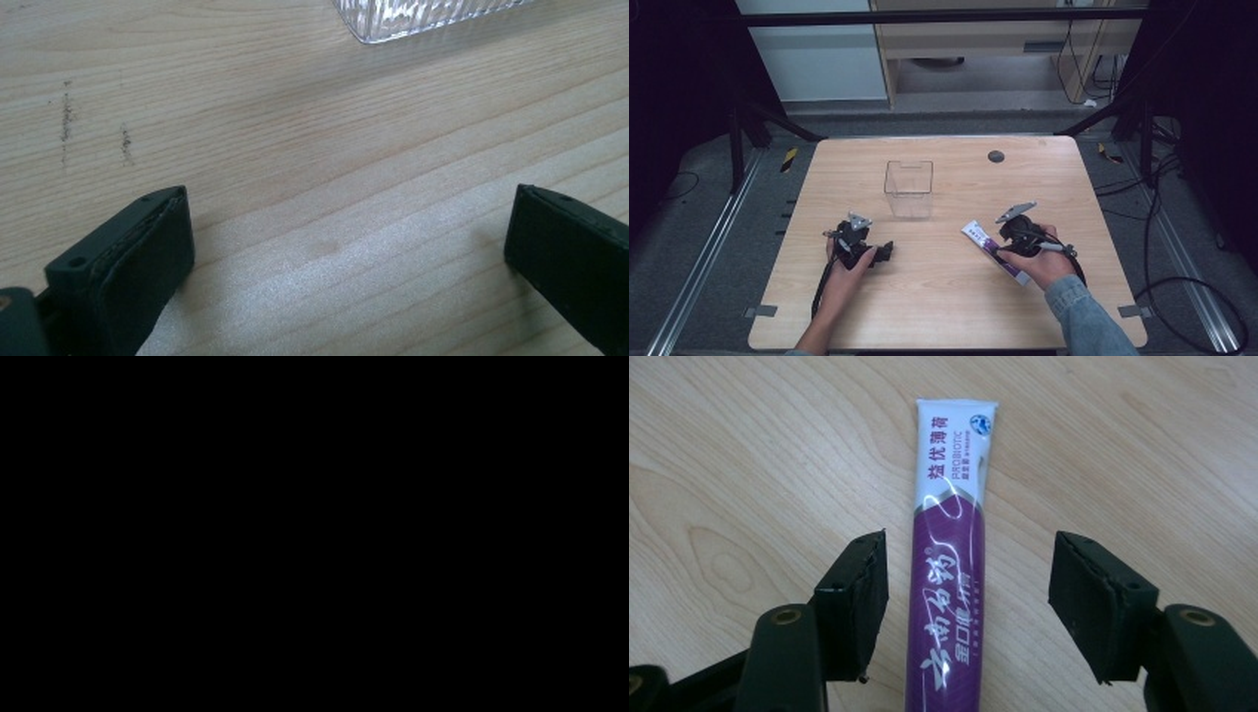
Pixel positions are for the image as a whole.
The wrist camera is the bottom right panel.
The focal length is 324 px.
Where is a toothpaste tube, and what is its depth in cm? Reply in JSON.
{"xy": [951, 579], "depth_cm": 13.8}
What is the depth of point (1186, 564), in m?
0.170
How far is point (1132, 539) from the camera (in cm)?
17.2
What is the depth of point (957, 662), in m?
0.126
